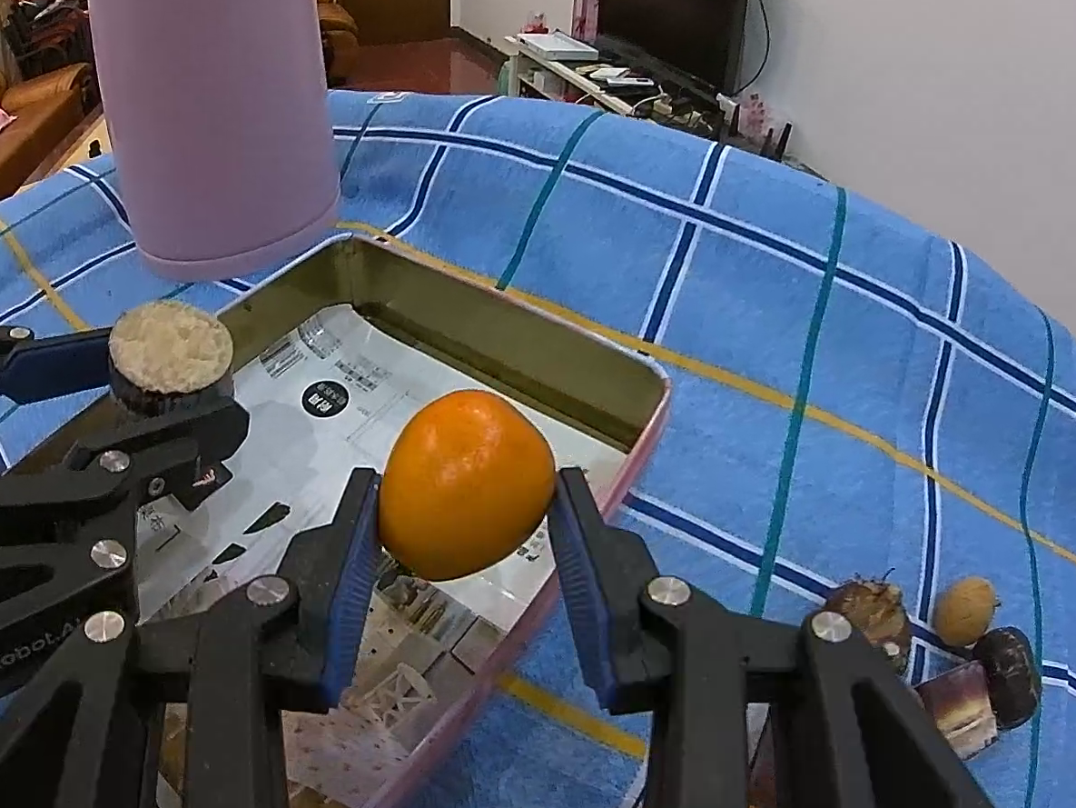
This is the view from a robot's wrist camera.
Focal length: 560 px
The small yellow-brown round fruit at (x=468, y=483) has a width of 38 mm.
